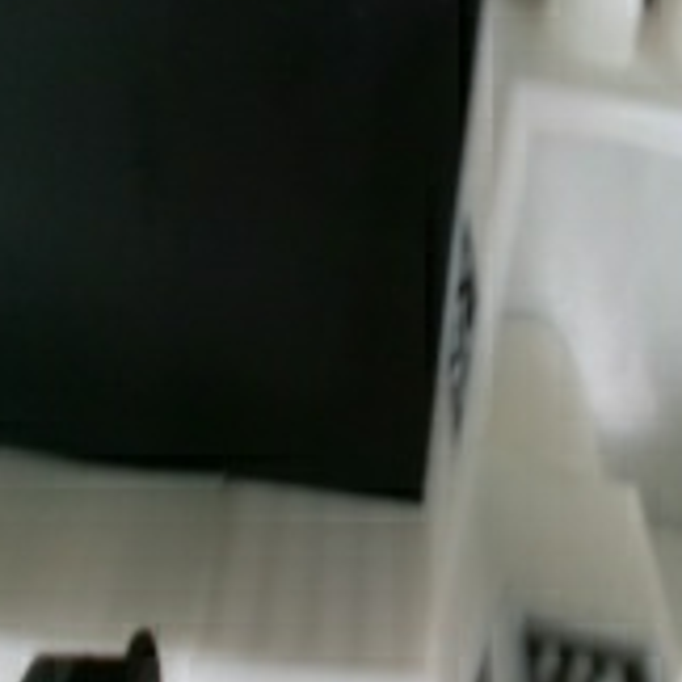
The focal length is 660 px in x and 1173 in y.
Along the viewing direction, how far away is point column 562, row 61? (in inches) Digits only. 4.0
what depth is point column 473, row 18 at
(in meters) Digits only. 0.123
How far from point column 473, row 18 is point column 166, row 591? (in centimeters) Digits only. 9.1
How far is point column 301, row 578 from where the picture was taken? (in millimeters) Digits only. 147
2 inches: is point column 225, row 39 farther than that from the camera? Yes.
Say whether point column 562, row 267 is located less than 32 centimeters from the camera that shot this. Yes.
